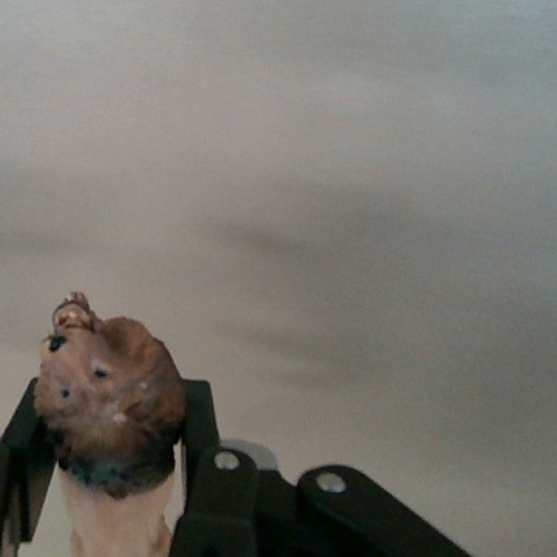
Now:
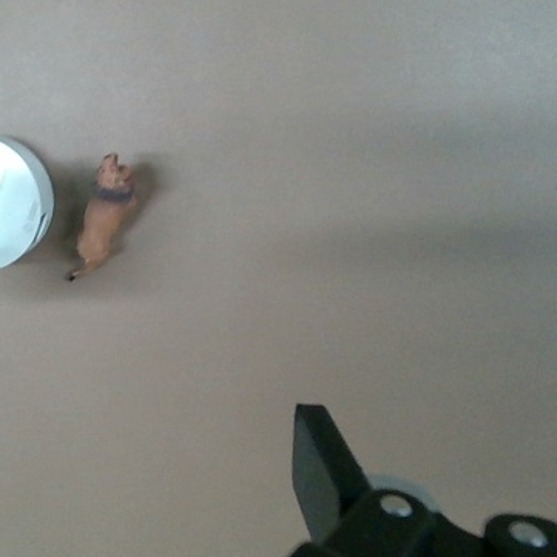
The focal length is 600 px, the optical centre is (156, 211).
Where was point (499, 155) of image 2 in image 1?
[478, 199]
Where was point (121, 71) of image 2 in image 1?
out of view
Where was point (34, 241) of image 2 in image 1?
out of view
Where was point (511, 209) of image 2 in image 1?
[471, 292]
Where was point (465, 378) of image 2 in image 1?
hidden
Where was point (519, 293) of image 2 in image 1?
[443, 419]
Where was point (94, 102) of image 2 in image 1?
out of view
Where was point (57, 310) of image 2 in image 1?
out of view
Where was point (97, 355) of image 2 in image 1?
out of view
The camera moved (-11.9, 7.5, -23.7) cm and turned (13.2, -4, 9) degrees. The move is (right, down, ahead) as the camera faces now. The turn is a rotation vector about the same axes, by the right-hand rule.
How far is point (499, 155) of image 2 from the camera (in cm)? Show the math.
Match in image 1: (478, 199)
Lens distortion: small
Corrected for the turn = (478, 199) rotated by (-13.2, 4, -9) degrees = (544, 284)
Disparity in y = 284 − 155 = 129 px
Pixels from centre = 284 − 211 = 73 px
Depth = (focal length × move down − pixels from centre × move ahead) / disparity = (600 × 7.5 − 73 × (-23.7)) / 129 = (4500 − (-1730.1)) / 129 = 6230.1 / 129 = 48.3 cm
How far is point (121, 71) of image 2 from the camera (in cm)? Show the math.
Match in image 1: out of view, so can't triangulate
Estimated depth ≈ 51.0 cm
